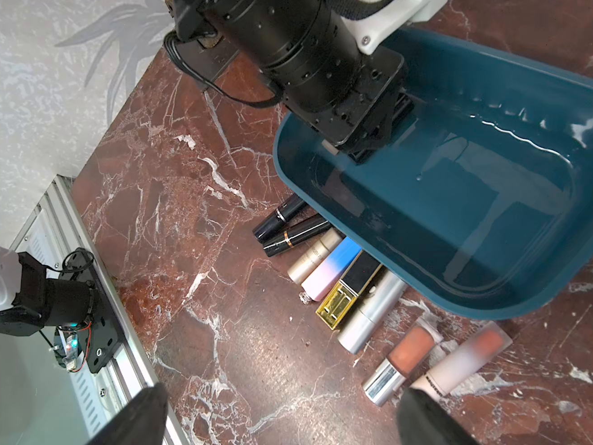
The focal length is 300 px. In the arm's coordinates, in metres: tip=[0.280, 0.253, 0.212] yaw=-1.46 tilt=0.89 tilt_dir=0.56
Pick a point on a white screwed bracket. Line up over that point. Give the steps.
White screwed bracket: pixel (420, 2)
Going straight down, the gripper lands at: (387, 359)
Offset right in the image: about 0.061 m
Offset up in the image: about 0.226 m
Image right, in the arm's axes = (cos(yaw), sin(yaw)) = (cos(-1.46), sin(-1.46)) = (0.111, -0.994)
Image up, in the arm's axes = (-sin(yaw), cos(yaw)) = (0.994, 0.111)
Move = offset right * image right + offset up * image up = 0.061 * (0.111, -0.994) + 0.226 * (0.994, 0.111) = (0.231, -0.036) m
New position = tip + move = (0.280, 0.253) + (0.231, -0.036) = (0.511, 0.217) m
Distance to move = sqrt(0.231^2 + (-0.036)^2) = 0.234 m
Lined up before the move (within 0.02 m)? 0.234 >= 0.02, so no
